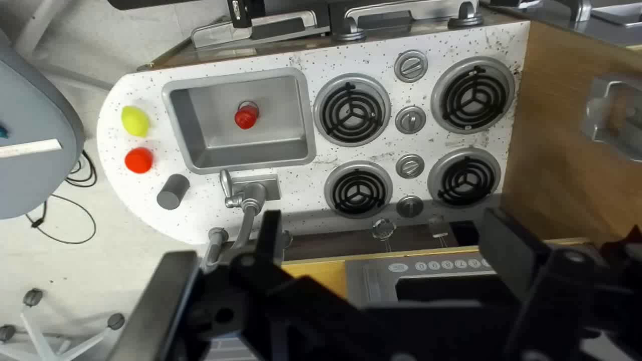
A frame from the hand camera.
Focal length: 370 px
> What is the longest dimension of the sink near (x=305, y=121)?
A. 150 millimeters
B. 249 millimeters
B.
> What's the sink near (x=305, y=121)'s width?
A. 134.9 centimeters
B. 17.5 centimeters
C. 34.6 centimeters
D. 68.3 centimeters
B.
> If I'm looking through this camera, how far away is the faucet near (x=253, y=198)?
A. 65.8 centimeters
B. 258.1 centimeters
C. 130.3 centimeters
A.
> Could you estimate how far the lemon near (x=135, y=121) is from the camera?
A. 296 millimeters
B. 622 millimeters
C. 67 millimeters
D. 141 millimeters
B.
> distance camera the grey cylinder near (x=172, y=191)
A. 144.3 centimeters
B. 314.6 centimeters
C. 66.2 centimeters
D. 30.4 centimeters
C.
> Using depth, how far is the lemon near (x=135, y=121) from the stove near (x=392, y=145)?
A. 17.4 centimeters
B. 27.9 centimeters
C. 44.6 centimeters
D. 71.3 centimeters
C.
